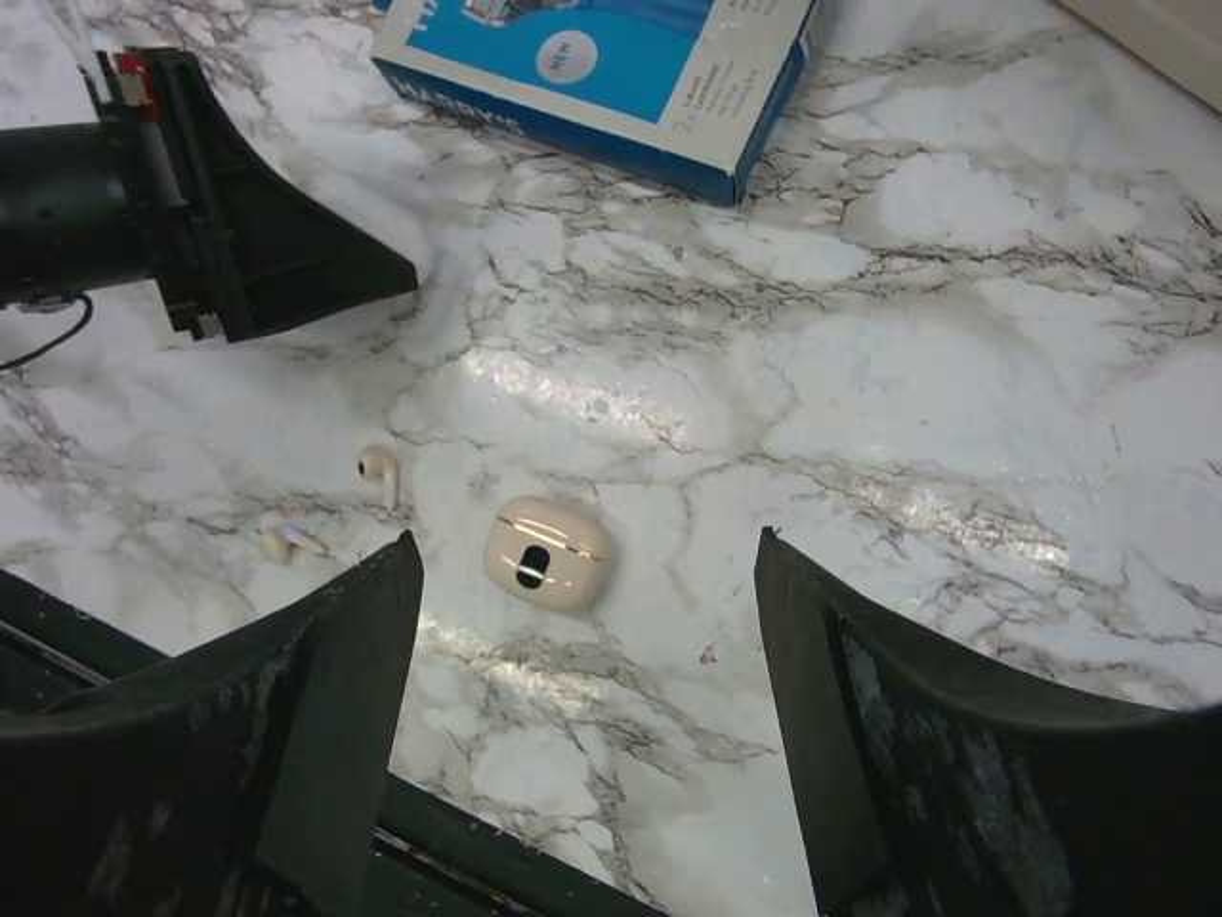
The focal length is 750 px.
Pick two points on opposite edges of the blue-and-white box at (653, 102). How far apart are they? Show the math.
Physical size ≈ 17.5 cm
Opposite edges: (424, 102), (785, 102)
Apparent size = 785 - 424 = 361 px
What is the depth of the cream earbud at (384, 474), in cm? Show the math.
Physical size ≈ 2.5 cm
Opposite edges: (364, 449), (397, 491)
Apparent size = √((397 - 364)² + (491 - 449)²) = 53 px
Distance from the camera = focal length · physical size / apparent size = 750 · 2.5 / 53 = 35.4 cm
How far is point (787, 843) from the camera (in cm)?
31.2
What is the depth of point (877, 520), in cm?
32.0
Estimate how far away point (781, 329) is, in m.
0.337
